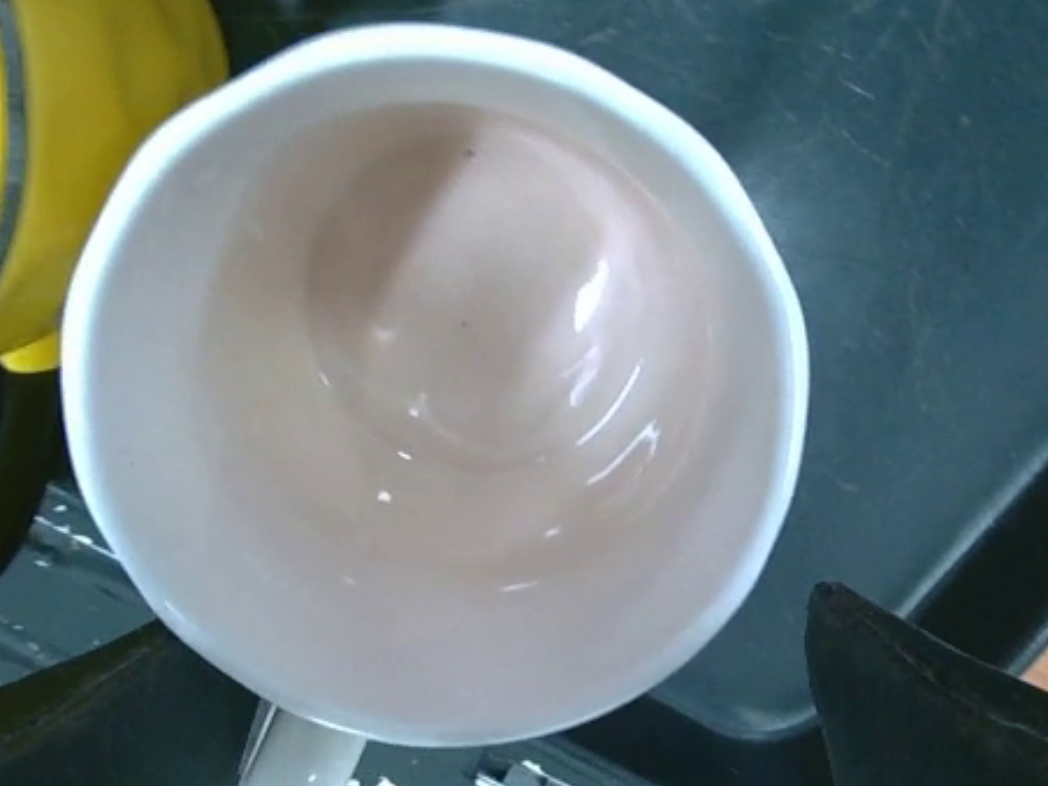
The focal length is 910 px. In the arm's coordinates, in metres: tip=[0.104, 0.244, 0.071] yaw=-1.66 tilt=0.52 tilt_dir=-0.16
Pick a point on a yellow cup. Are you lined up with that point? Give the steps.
Yellow cup: at (8, 66)
Spot straight below the gripper: (536, 608)
Gap right in the picture ≈ -0.054 m
Gap up in the picture ≈ 0.078 m
Picture right, in the arm's axes = (cos(yaw), sin(yaw)) = (cos(-1.66), sin(-1.66)) = (-0.089, -0.996)
Picture up, in the arm's axes = (-sin(yaw), cos(yaw)) = (0.996, -0.089)
Move = gap right · picture right + gap up · picture up = -0.054 · (-0.089, -0.996) + 0.078 · (0.996, -0.089) = (0.082, 0.047) m
New position = tip + move = (0.104, 0.244) + (0.082, 0.047) = (0.186, 0.291) m
Length of the move = √(0.082² + 0.047²) = 0.095 m
Lined up (within 0.02 m)? 0.095 ≥ 0.02, so no
